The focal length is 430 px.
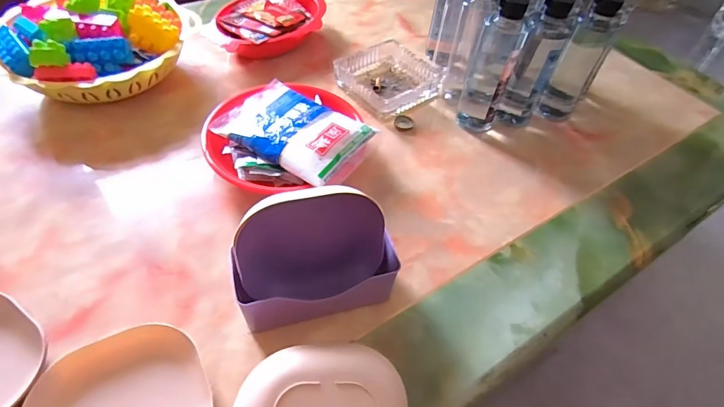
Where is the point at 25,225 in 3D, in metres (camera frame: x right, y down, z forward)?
(-0.354, 0.023, 0.449)

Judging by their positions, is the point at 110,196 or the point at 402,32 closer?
the point at 110,196

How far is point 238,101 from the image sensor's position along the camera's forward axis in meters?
0.540

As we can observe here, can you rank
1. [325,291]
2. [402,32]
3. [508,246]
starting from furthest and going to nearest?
[402,32] > [508,246] > [325,291]

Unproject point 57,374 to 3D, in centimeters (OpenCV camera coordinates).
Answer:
(-24.5, 13.7, 34.3)

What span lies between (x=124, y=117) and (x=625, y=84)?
79.9 centimetres

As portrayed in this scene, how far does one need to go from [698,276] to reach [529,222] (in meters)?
1.039

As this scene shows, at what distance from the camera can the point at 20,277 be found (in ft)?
1.354

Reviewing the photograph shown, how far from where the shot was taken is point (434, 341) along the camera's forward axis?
404mm

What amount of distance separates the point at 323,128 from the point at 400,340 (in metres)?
0.247

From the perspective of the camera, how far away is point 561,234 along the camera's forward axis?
49.7 cm

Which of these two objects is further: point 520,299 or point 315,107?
point 315,107

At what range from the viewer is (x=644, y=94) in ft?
2.336

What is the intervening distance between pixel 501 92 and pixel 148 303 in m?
0.474

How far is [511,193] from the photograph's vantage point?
1.754 ft

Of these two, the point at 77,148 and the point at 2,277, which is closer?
the point at 2,277

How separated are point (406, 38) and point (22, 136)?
58.6cm

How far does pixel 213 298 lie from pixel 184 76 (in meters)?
0.357

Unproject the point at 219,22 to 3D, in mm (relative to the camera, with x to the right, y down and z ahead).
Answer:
(-218, -277, 652)

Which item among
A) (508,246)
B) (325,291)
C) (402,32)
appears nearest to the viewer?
(325,291)

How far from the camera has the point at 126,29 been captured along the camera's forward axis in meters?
0.563

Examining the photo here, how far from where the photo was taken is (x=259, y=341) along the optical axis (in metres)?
0.393

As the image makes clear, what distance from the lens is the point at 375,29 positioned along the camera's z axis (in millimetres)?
768
